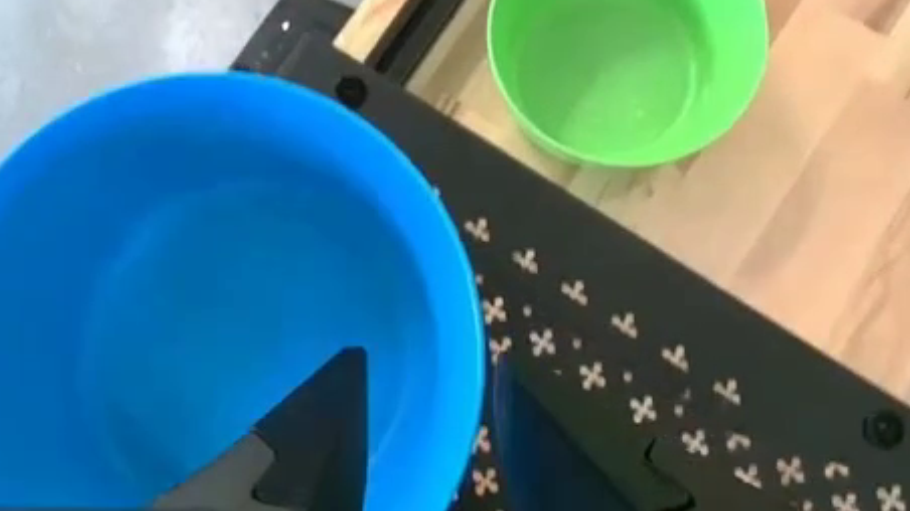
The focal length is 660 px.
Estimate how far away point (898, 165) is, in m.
0.307
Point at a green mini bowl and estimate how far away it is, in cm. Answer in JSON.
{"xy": [627, 31], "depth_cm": 32.3}
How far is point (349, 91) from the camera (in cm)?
19.9
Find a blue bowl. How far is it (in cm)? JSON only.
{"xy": [202, 238], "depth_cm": 16.5}
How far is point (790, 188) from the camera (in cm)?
31.1
